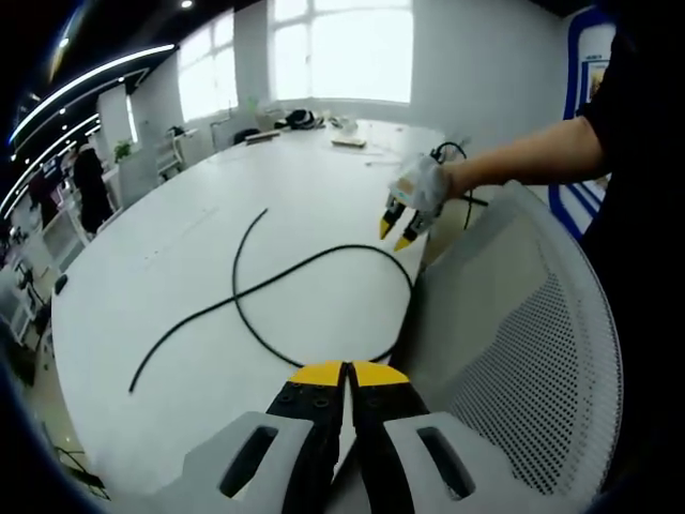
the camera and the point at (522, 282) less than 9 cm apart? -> no
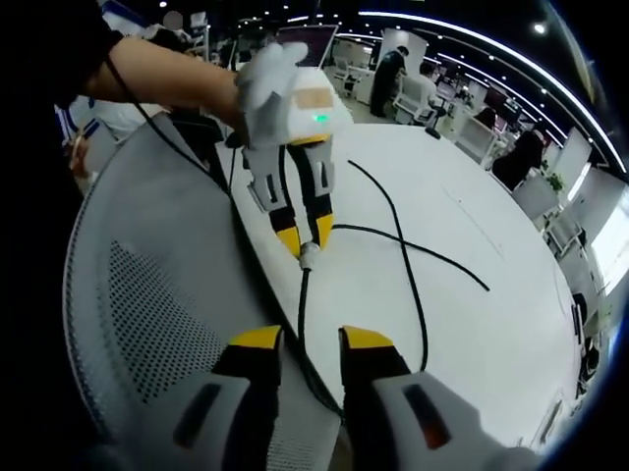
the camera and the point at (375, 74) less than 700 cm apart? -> yes
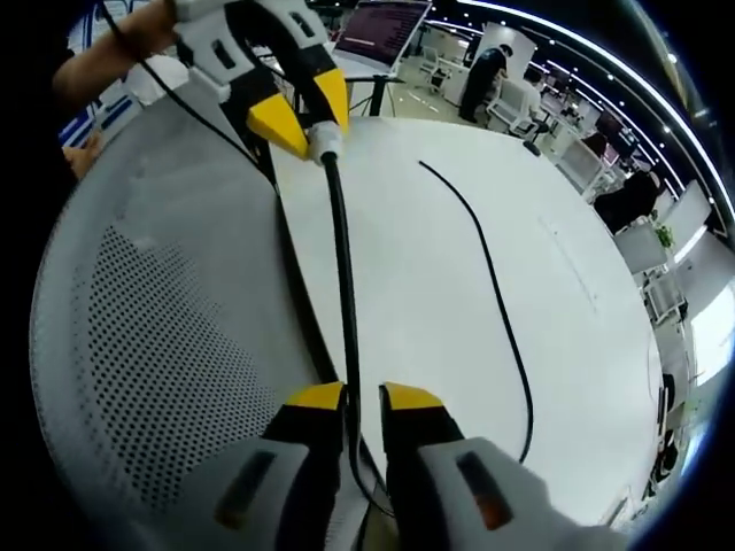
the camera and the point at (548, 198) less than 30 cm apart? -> no
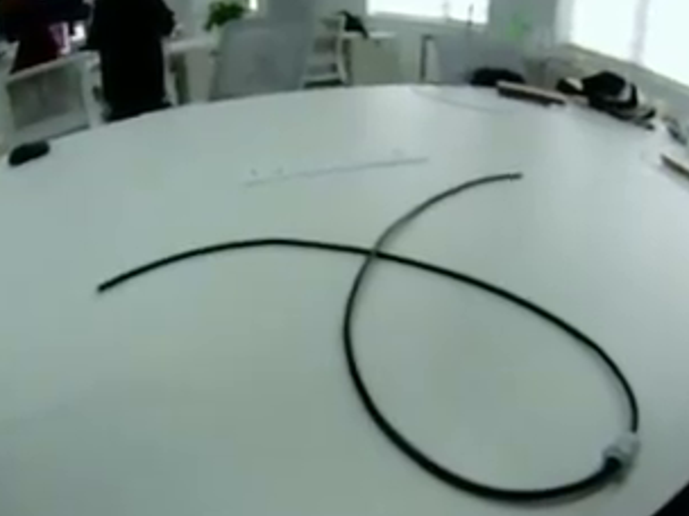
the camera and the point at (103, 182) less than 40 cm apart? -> no
